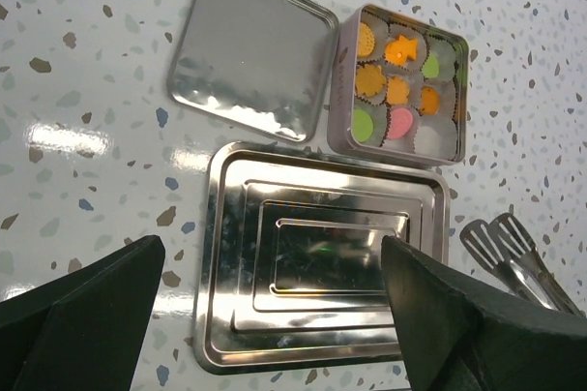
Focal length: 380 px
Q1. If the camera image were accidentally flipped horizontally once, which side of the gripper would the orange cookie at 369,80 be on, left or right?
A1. left

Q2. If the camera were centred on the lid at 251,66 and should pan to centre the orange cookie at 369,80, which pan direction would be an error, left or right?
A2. left

